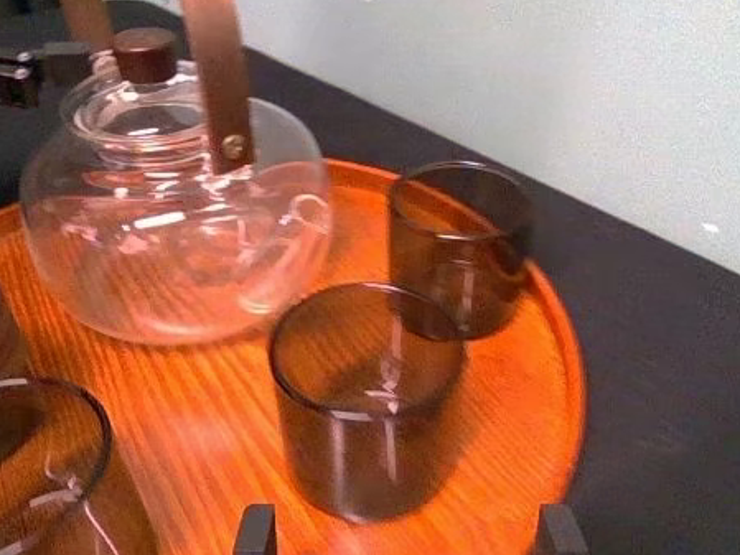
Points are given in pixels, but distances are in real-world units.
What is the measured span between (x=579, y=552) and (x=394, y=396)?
129 millimetres

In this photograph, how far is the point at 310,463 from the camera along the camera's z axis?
0.729 feet

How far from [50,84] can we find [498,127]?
29.0cm

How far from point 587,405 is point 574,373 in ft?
0.06

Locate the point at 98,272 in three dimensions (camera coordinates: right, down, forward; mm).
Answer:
(-115, -2, 277)

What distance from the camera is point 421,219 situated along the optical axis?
12.79 inches

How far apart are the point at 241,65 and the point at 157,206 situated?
67 mm

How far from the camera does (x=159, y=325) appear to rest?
28.4 centimetres

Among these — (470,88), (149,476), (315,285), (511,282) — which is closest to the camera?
(149,476)

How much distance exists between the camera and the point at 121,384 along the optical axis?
0.29 meters

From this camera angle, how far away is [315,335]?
253mm

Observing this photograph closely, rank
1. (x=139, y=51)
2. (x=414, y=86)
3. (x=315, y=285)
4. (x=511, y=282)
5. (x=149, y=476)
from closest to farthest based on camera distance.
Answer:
(x=149, y=476)
(x=139, y=51)
(x=511, y=282)
(x=315, y=285)
(x=414, y=86)

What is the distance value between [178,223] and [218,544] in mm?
128

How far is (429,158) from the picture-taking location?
477 mm

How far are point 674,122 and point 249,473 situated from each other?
11.93 inches

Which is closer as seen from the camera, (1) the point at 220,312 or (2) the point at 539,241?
(1) the point at 220,312

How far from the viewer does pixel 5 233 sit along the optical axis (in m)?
0.38

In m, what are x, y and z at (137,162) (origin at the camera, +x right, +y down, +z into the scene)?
(-0.094, -0.047, 0.270)

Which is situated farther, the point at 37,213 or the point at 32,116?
the point at 32,116

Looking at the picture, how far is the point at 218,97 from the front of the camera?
247 millimetres

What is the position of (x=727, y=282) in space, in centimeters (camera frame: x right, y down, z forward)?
(20.0, 0.3, 35.7)

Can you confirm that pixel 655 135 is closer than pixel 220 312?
No

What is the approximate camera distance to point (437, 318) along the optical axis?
24.0 centimetres
